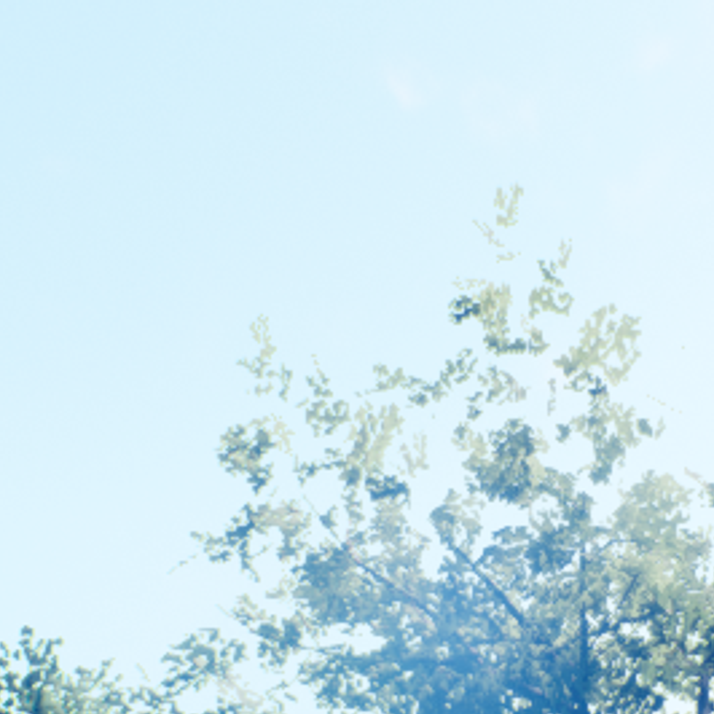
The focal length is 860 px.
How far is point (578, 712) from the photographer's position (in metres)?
19.8

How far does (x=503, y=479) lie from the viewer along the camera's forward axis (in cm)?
1829

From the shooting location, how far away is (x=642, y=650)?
21326 mm

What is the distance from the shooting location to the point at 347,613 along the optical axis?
875 inches

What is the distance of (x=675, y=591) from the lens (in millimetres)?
19274

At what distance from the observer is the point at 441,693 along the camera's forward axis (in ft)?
60.6
